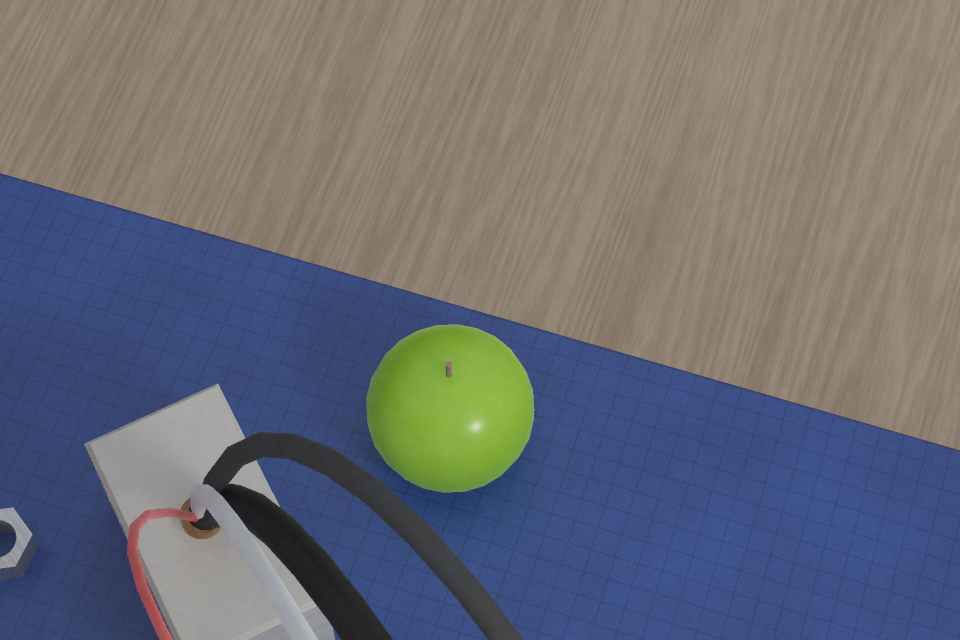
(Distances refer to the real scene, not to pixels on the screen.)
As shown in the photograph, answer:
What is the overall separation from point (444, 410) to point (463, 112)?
100.7cm

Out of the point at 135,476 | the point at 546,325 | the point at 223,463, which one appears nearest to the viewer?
the point at 223,463

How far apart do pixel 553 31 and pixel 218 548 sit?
3.668 feet

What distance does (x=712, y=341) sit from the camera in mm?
1688

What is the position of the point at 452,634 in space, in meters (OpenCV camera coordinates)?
(-0.011, 0.126, 0.828)

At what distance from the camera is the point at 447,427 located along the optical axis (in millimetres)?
806

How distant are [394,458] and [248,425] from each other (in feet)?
0.264

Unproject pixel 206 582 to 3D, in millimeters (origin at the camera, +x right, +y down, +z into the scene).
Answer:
(-102, 98, 769)

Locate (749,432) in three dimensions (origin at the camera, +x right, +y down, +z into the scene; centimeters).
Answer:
(11.3, 4.7, 86.8)

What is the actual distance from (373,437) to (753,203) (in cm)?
97.0

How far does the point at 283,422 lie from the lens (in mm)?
870

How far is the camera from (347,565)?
841 millimetres

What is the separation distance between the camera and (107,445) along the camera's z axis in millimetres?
794

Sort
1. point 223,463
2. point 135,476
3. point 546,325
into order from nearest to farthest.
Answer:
point 223,463 → point 135,476 → point 546,325

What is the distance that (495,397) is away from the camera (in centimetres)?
81.1

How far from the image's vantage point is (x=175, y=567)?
0.772 m

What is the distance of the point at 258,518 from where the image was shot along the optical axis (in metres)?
0.715

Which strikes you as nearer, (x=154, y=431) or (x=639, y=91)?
(x=154, y=431)

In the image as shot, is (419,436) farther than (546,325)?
No

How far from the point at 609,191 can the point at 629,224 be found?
0.036 m

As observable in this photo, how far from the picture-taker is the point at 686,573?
83.9 cm

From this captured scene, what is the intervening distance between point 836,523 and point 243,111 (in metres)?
1.039

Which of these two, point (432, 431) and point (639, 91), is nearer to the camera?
point (432, 431)
